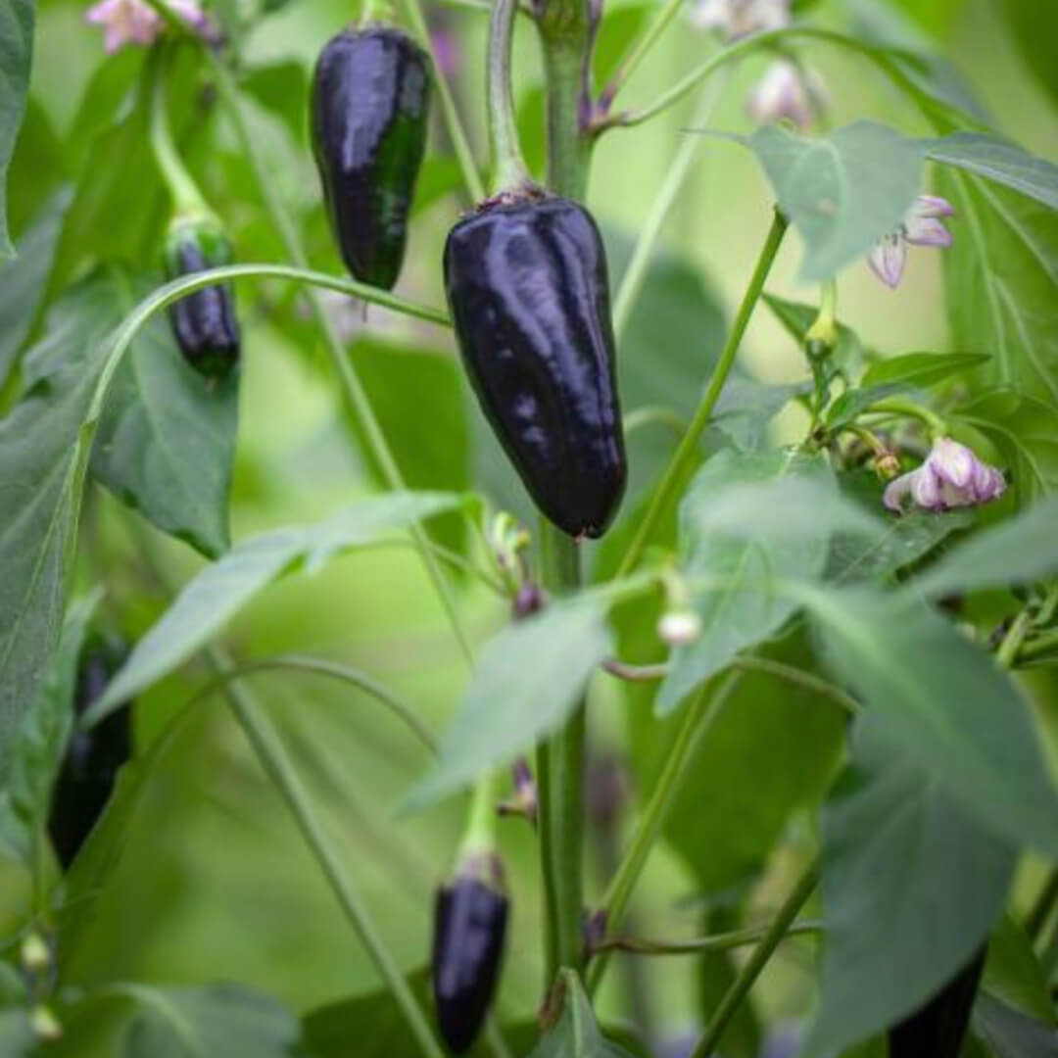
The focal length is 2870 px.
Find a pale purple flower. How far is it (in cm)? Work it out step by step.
Location: (946, 480)
Opposite edges: (883, 493), (1000, 472)
Span in pixels = sqrt((1000 - 883)^2 + (493 - 472)^2) = 119 px
True span ≈ 2.2 cm
Distance = focal length * true span / span in pixels = 2870 * 2.2 / 119 = 53.1 cm
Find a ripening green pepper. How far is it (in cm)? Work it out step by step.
Location: (543, 349)
Opposite edges: (504, 194), (587, 533)
Span in pixels = sqrt((587 - 504)^2 + (533 - 194)^2) = 349 px
True span ≈ 6.0 cm
Distance = focal length * true span / span in pixels = 2870 * 6.0 / 349 = 49.3 cm
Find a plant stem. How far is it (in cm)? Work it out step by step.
Location: (338, 353)
Opposite edges: (211, 56), (473, 661)
Span in pixels = sqrt((473 - 211)^2 + (661 - 56)^2) = 659 px
True span ≈ 14.3 cm
Distance = focal length * true span / span in pixels = 2870 * 14.3 / 659 = 62.3 cm
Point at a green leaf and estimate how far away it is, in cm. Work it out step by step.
Location: (255, 578)
Opposite edges: (87, 714), (455, 495)
Span in pixels = sqrt((455 - 87)^2 + (714 - 495)^2) = 428 px
True span ≈ 7.0 cm
Distance = focal length * true span / span in pixels = 2870 * 7.0 / 428 = 46.9 cm
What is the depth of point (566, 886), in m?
0.578
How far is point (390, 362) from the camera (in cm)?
77.9
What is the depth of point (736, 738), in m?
0.697
